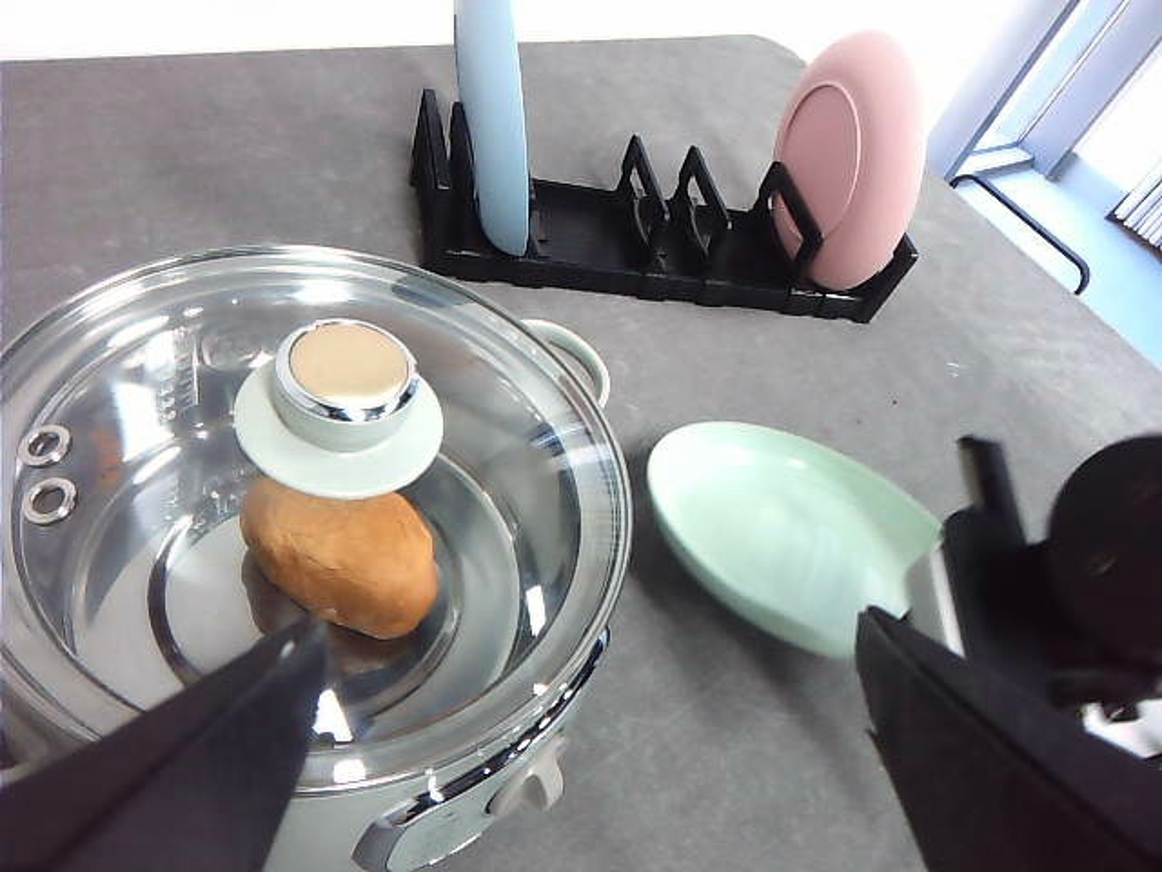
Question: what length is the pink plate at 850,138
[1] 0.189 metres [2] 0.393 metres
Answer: [1]

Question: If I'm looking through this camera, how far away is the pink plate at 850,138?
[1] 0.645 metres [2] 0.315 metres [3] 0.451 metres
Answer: [1]

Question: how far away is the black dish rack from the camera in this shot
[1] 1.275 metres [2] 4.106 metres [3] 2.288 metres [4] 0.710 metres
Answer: [4]

